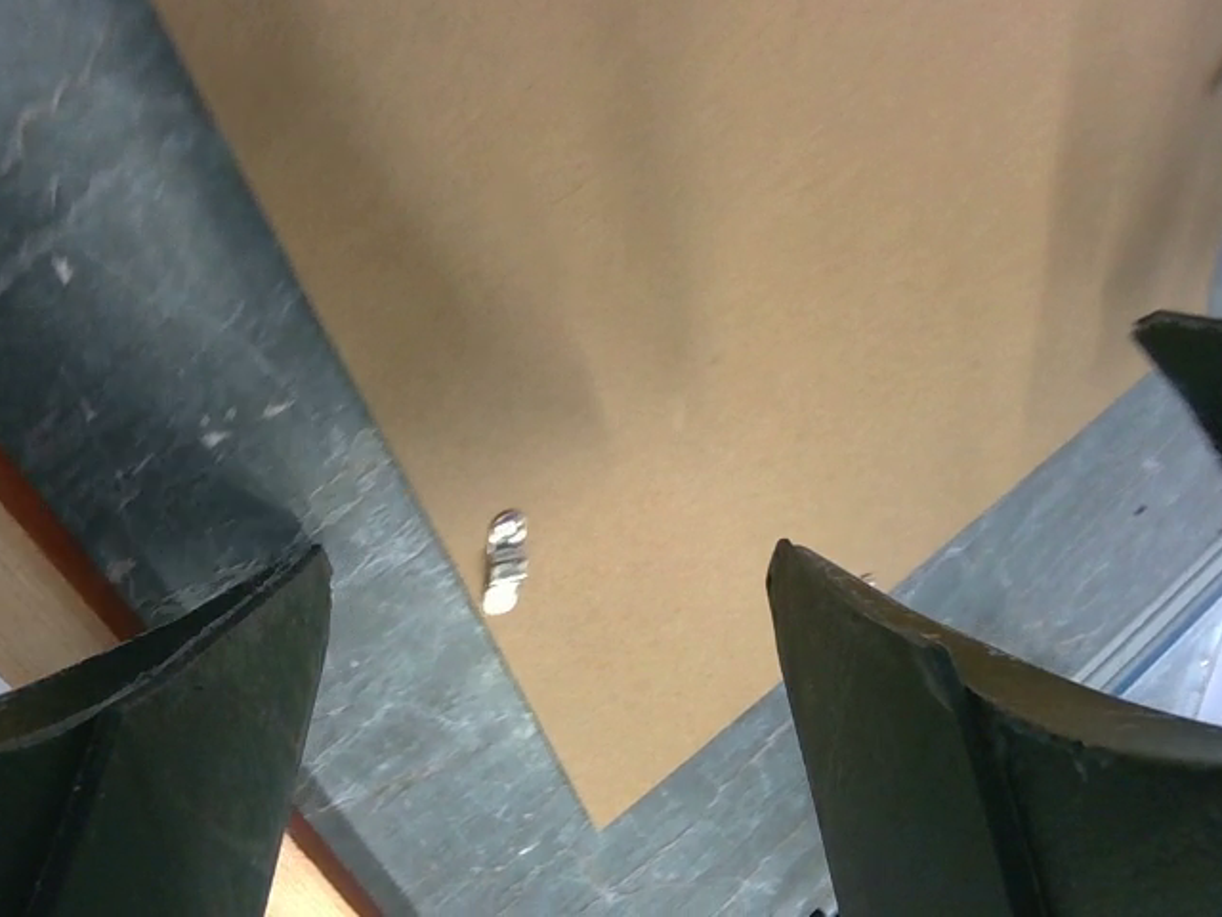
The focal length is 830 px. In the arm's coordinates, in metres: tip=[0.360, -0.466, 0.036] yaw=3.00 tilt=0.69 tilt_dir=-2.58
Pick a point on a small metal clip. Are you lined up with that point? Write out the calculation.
Small metal clip: pixel (506, 562)
Going straight down, the gripper lands at: (488, 508)
Gap right in the image ≈ 0.004 m
Gap up in the image ≈ -0.015 m
Image right, in the arm's axes = (cos(yaw), sin(yaw)) = (cos(3.00), sin(3.00)) = (-0.990, 0.141)
Image up, in the arm's axes = (-sin(yaw), cos(yaw)) = (-0.141, -0.990)
Move = gap right × image right + gap up × image up = 0.004 × (-0.990, 0.141) + (-0.015) × (-0.141, -0.990) = (-0.002, 0.015) m
New position = tip + move = (0.360, -0.466) + (-0.002, 0.015) = (0.358, -0.451) m
Distance to move = √((-0.002)² + 0.015²) = 0.015 m
Lined up (within 0.02 m)? 0.015 < 0.02, so yes
